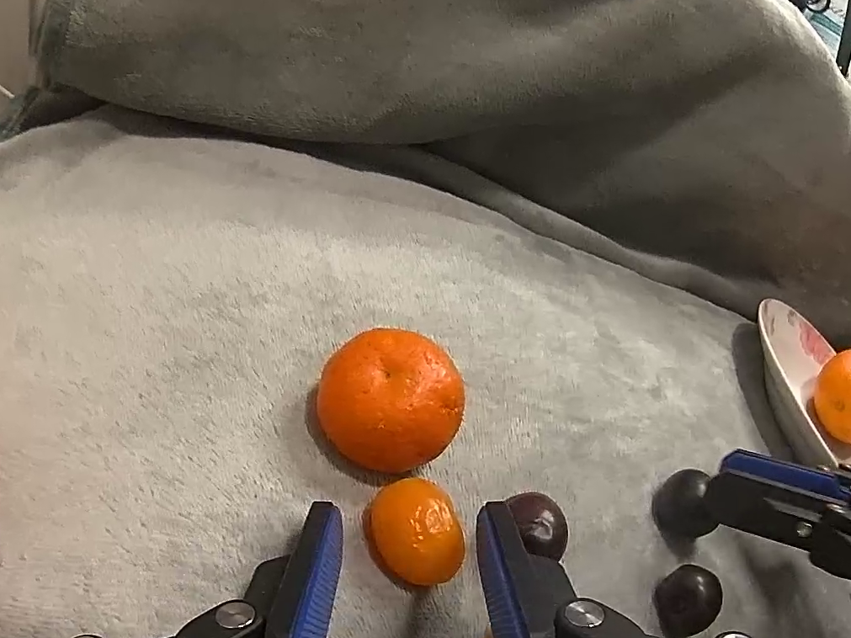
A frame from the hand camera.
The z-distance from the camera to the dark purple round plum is 0.137 metres.
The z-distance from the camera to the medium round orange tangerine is 0.131 metres.
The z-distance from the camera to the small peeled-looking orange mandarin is 0.123 metres.
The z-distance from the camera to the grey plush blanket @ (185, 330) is 0.147 metres.
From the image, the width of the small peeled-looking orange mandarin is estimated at 0.024 metres.
